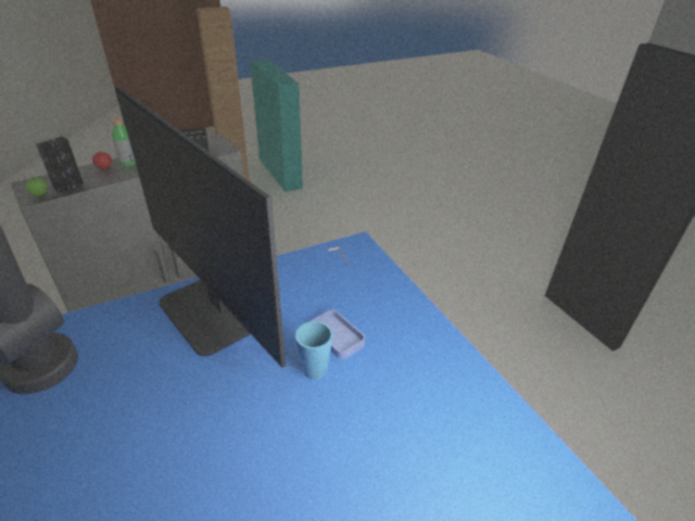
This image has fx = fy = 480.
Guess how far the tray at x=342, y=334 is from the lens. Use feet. 3.3 ft, roughly.
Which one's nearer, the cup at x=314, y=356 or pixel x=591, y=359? The cup at x=314, y=356 is closer.
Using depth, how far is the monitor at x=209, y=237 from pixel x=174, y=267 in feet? Approximately 4.2 ft.
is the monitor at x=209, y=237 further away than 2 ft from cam Yep.
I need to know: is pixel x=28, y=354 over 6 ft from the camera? Nope.
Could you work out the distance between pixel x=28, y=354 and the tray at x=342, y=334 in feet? About 1.9 ft apart.
